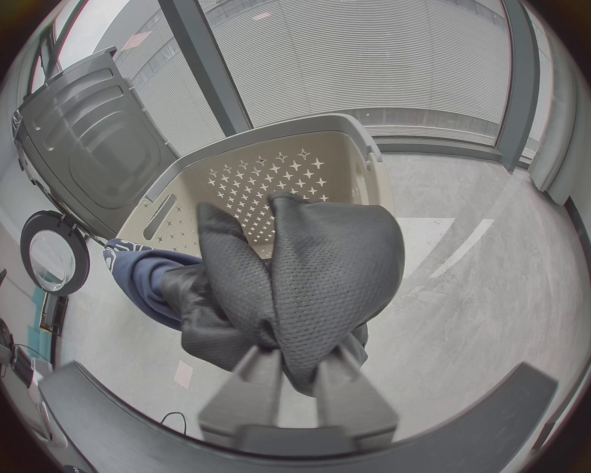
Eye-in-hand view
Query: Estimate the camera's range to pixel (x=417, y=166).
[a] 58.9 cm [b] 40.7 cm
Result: a
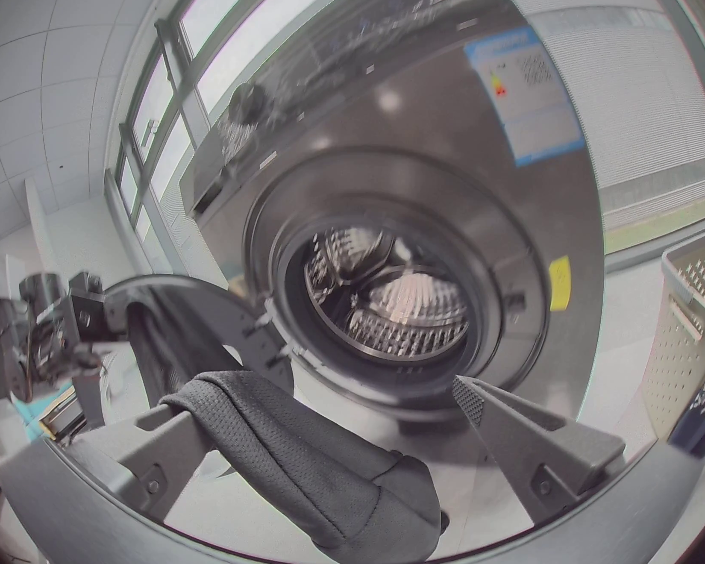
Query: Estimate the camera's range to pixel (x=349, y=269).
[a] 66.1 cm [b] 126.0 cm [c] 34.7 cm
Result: a
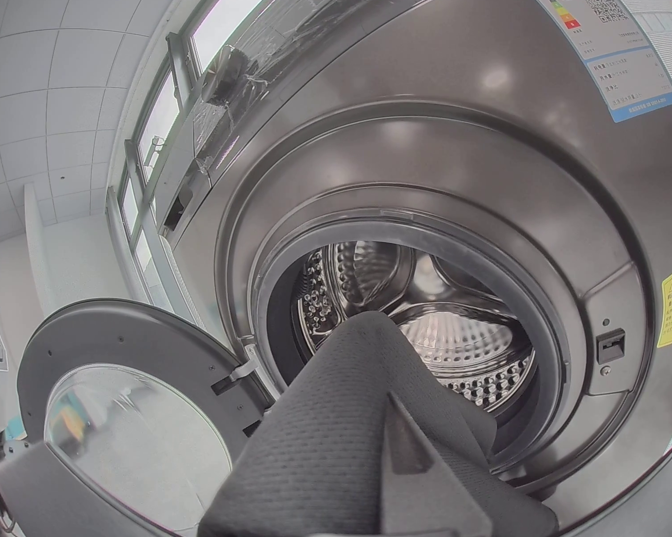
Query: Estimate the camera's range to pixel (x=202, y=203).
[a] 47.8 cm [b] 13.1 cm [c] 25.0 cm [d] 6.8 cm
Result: c
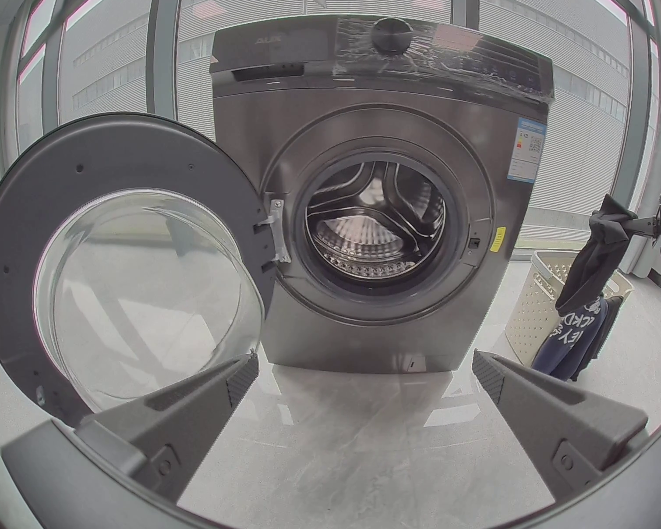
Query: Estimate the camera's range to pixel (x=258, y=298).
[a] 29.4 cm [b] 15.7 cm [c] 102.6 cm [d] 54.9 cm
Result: a
